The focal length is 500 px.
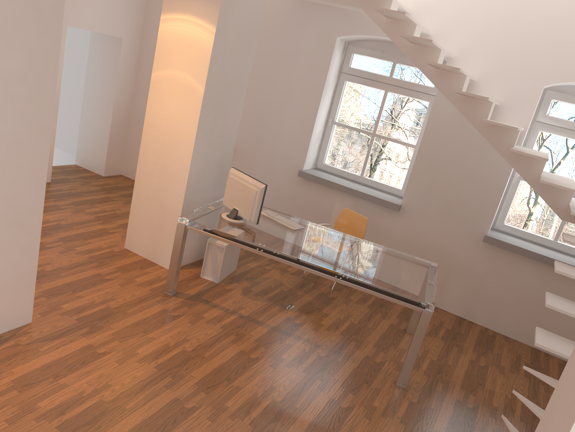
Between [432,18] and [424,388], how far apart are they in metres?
3.74

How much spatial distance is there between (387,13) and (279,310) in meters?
2.91

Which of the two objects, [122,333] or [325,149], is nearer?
[122,333]

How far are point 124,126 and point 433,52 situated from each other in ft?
15.3

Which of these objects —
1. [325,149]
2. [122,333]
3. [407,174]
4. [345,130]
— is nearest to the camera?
[122,333]

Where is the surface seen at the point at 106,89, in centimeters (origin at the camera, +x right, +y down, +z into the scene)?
(-257, -180, 710)

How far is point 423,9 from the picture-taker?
5330 millimetres

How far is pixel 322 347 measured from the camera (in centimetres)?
428

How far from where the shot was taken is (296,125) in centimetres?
622

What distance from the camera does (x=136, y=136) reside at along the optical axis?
7441mm

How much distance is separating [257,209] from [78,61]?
5037 millimetres

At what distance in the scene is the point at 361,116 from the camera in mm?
7977

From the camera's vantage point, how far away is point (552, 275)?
515cm

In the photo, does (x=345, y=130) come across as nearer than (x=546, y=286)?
No

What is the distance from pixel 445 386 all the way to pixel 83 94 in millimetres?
6236

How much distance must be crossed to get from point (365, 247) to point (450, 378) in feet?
4.45

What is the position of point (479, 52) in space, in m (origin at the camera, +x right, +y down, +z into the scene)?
(1.98, -1.69, 5.15)

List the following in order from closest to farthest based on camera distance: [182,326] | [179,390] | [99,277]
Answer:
[179,390] < [182,326] < [99,277]

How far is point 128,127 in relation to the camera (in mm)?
7484

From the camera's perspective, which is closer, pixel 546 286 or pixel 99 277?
pixel 99 277

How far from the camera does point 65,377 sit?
319cm

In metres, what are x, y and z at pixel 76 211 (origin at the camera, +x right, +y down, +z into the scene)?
(-2.48, -0.06, 5.86)

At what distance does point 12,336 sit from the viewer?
3.44 metres
